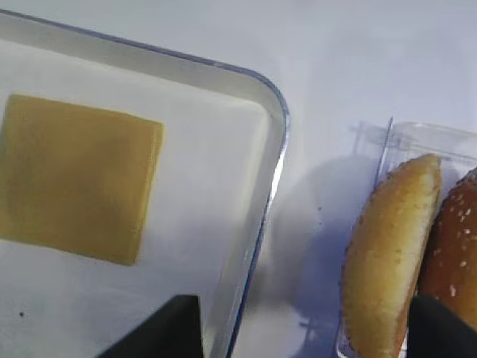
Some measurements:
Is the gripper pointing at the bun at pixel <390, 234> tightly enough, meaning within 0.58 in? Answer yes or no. No
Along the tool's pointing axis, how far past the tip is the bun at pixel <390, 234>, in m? 0.062 m
